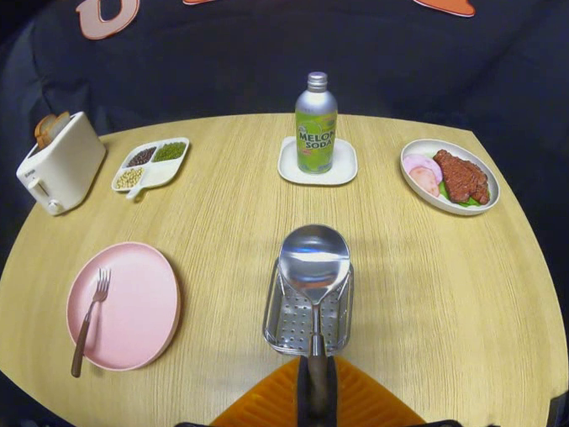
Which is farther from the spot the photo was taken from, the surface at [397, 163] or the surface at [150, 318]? the surface at [397, 163]
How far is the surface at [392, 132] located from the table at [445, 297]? 0.431 m
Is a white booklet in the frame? nope
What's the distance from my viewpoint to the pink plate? 0.329 m
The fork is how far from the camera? 0.309 m
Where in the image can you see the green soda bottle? [317, 128]
